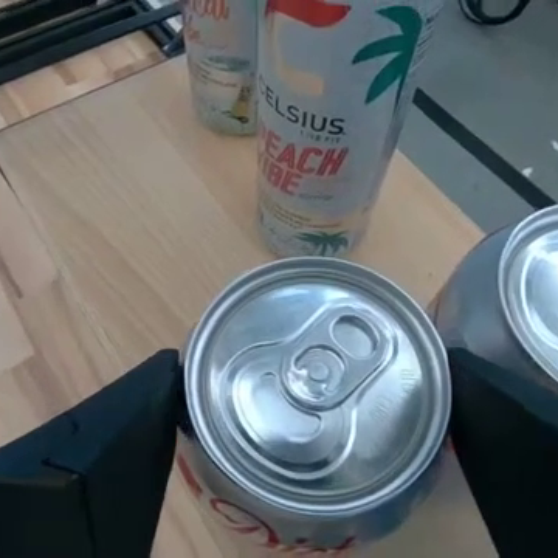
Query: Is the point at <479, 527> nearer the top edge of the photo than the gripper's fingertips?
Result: Nope.
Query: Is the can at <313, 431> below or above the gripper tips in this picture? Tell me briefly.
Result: In the picture, the can at <313, 431> is below the gripper tips.
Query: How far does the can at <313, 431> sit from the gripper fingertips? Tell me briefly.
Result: That's about 18 millimeters.
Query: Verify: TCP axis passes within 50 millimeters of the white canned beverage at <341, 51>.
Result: Nope
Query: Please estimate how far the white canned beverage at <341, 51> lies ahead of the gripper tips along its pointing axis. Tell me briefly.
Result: Still 62 millimeters.
